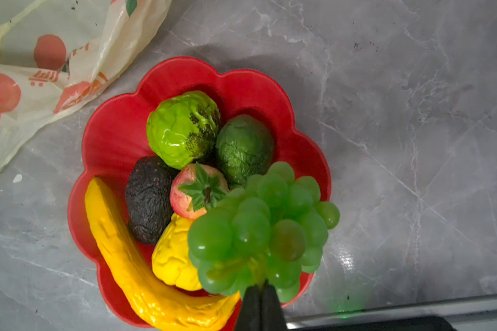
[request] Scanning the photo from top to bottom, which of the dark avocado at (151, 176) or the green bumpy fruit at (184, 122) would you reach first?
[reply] the green bumpy fruit
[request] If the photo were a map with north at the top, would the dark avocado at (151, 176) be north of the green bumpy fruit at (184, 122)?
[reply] no
